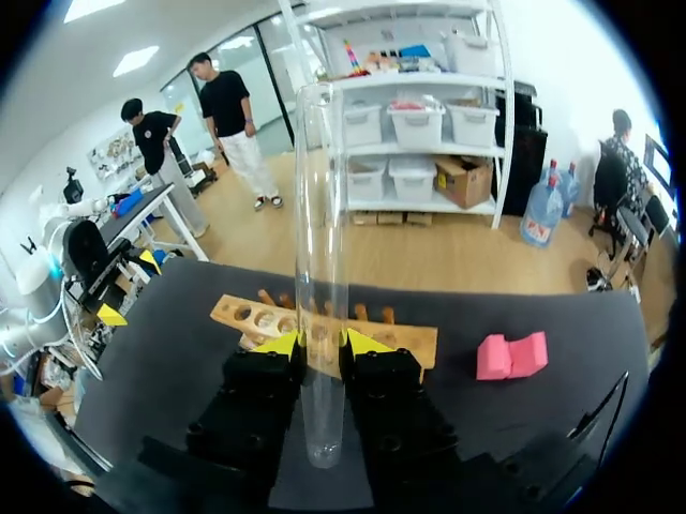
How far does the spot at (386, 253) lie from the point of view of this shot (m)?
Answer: About 1.397 m
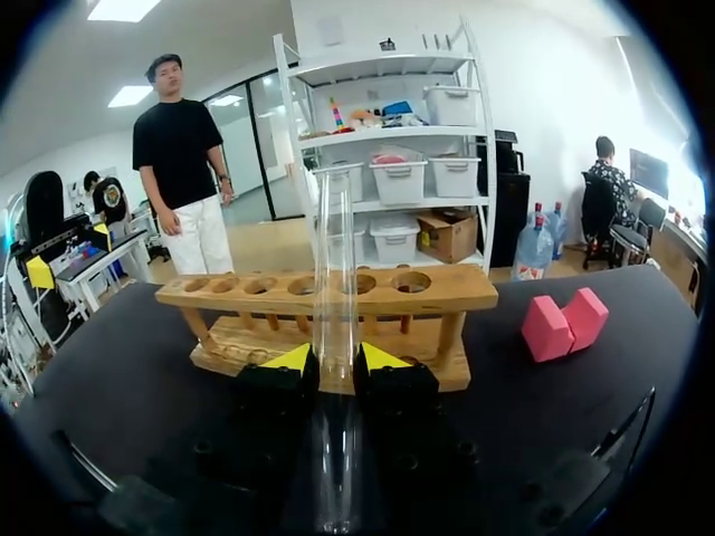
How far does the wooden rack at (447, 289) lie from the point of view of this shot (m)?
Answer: About 0.110 m
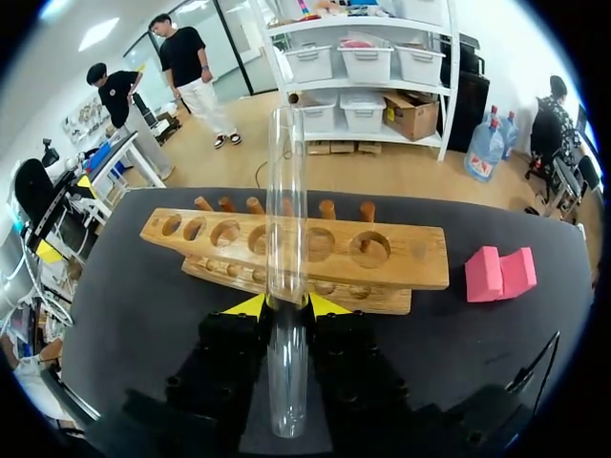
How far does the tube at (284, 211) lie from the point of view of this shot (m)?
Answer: About 0.108 m
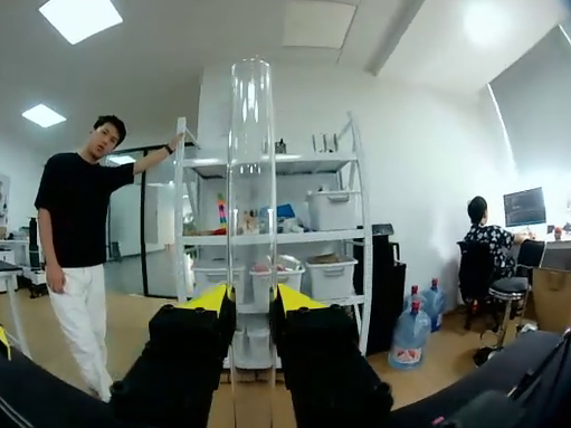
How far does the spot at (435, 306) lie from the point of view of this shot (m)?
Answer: About 1.578 m
